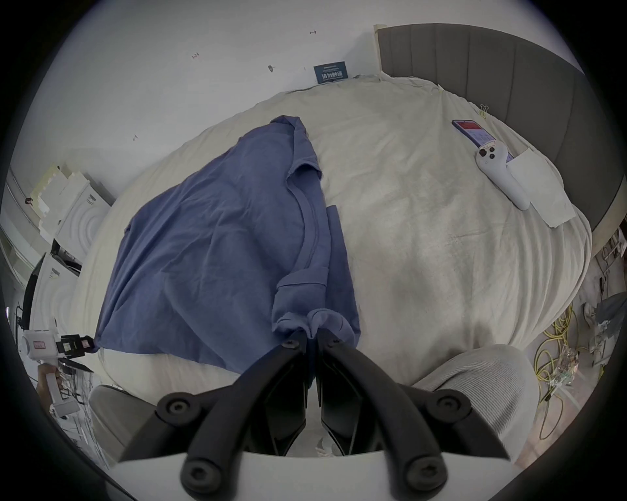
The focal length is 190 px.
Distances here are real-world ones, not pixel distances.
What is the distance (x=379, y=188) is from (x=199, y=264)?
0.277 m

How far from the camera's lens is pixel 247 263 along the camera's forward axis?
0.694ft

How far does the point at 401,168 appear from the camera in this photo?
242 millimetres

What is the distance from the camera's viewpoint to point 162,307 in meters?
0.215

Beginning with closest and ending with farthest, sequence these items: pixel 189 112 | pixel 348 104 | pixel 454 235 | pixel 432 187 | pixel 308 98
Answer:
pixel 454 235 → pixel 432 187 → pixel 348 104 → pixel 308 98 → pixel 189 112

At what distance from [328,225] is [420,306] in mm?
133

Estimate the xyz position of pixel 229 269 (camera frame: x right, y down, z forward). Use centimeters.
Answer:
(-10.4, 2.3, 21.4)

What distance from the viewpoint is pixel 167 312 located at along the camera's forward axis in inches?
8.30

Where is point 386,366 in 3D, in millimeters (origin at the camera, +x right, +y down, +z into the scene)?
(67, 105, 140)

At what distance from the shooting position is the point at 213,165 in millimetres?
360

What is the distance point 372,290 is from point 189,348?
24.0cm

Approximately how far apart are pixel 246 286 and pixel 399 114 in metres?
0.462

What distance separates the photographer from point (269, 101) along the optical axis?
0.694 m

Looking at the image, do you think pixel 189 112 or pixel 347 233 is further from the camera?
pixel 189 112

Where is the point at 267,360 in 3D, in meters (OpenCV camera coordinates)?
(-0.020, 0.048, 0.072)

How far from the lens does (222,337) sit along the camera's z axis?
0.179 m

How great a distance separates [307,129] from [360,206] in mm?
270

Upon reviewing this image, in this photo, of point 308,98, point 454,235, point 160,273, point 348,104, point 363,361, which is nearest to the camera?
point 363,361

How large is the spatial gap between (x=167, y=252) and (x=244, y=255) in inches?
7.31

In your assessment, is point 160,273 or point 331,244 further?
point 160,273

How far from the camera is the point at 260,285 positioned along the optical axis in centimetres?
19.5

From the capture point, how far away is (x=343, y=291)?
17.8 centimetres

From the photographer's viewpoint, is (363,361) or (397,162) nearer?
(363,361)
